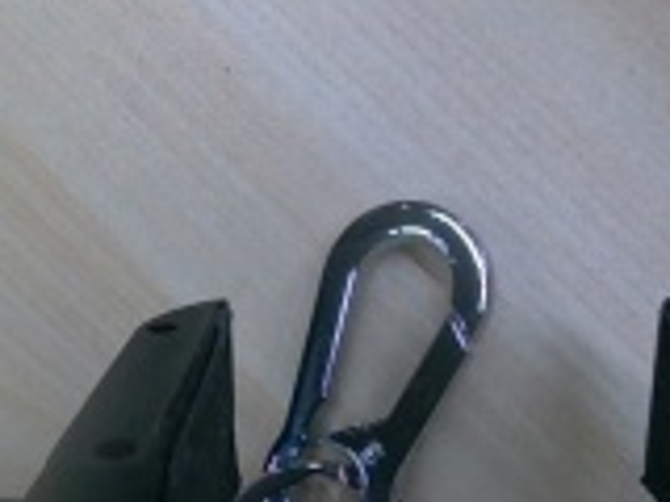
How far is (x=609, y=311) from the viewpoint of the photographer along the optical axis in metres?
0.13

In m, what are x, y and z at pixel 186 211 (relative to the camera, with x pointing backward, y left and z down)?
(-0.133, 0.021, -0.006)

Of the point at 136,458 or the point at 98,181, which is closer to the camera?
the point at 136,458

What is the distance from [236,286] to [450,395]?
3.4 centimetres

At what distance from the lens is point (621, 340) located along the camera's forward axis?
0.413ft

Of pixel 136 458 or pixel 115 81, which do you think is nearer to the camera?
pixel 136 458

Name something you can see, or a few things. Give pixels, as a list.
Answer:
- key ring (370, 420)

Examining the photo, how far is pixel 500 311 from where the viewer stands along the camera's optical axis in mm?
128

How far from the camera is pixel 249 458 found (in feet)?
0.42

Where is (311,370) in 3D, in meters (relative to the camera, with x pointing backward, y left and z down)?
(-0.126, 0.003, 0.017)

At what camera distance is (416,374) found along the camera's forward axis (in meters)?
0.13

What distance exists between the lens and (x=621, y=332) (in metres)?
0.13

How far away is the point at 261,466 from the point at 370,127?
5.1 centimetres

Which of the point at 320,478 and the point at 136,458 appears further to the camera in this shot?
the point at 320,478

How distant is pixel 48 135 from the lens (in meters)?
0.14

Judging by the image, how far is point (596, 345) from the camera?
0.13 metres

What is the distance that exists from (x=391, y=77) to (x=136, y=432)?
76 millimetres
